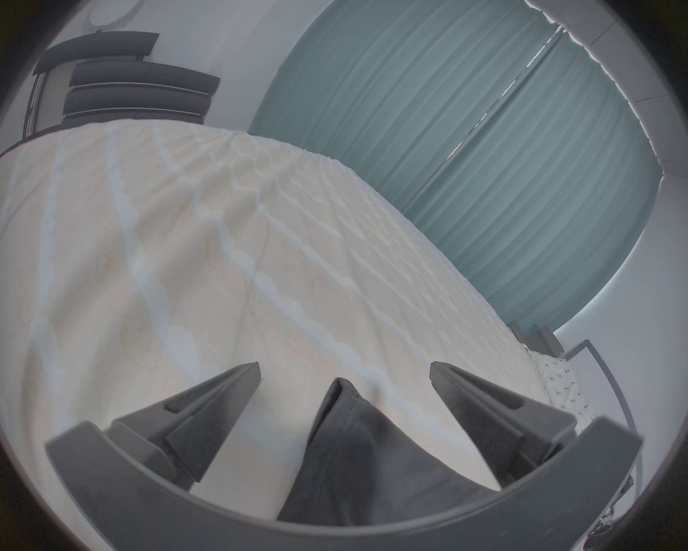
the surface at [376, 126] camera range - 1082 mm
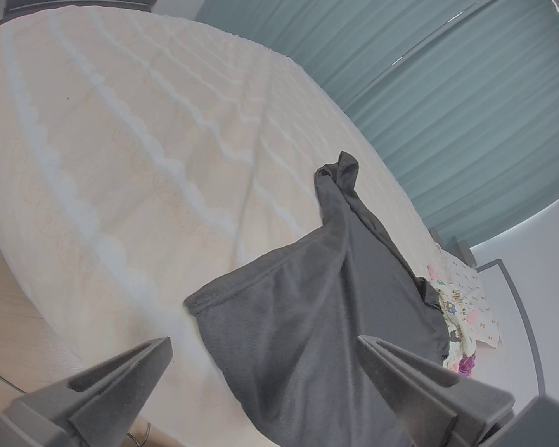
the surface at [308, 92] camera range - 729 mm
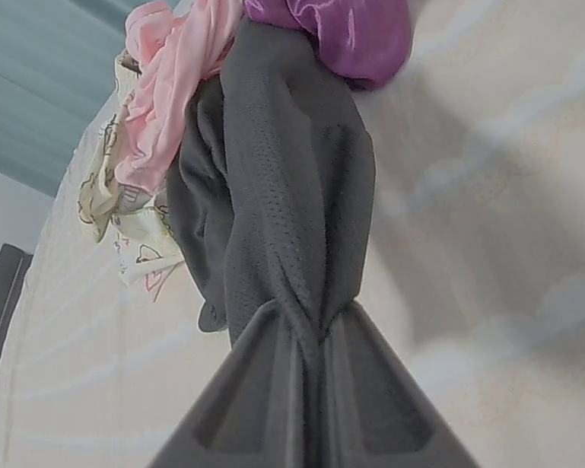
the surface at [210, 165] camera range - 280 mm
